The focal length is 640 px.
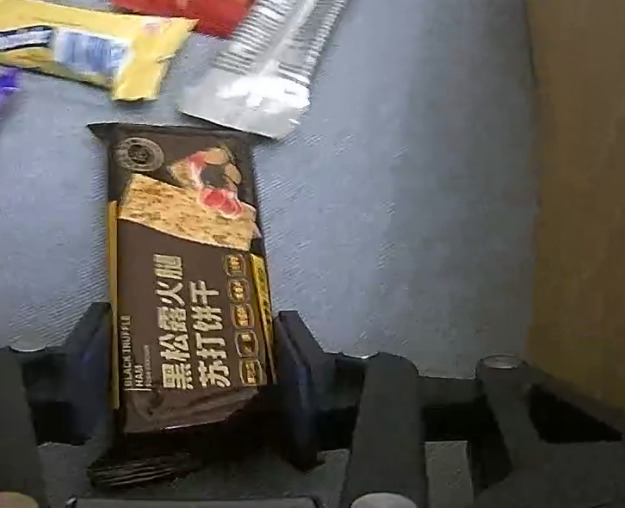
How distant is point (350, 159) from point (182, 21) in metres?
0.079

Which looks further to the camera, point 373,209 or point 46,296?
point 373,209

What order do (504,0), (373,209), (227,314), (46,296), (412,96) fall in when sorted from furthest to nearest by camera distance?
(504,0)
(412,96)
(373,209)
(46,296)
(227,314)

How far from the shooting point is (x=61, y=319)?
175 millimetres

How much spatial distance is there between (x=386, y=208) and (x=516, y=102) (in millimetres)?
73

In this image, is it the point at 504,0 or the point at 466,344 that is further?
the point at 504,0

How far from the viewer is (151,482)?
126mm

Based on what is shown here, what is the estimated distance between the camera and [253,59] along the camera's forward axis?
0.724ft

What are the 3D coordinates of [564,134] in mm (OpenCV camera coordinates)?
(80, -34, 188)

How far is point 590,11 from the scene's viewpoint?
17.0 cm

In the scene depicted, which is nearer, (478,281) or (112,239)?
(112,239)

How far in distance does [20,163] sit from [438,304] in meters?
0.144

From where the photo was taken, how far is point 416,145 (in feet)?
0.709

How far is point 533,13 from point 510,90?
44 millimetres

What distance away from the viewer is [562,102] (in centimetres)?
19.5

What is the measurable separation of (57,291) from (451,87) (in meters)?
0.155

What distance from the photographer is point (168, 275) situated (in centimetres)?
14.2

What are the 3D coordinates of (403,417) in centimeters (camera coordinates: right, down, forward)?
(1.2, 2.1, 8.2)

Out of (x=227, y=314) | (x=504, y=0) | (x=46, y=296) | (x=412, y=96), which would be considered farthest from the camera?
(x=504, y=0)

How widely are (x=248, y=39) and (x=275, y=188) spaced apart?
6.2cm

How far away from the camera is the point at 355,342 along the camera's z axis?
179mm

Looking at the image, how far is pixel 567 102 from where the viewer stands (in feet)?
0.620

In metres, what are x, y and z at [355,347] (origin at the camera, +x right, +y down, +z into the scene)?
(0.012, 0.026, 0.179)
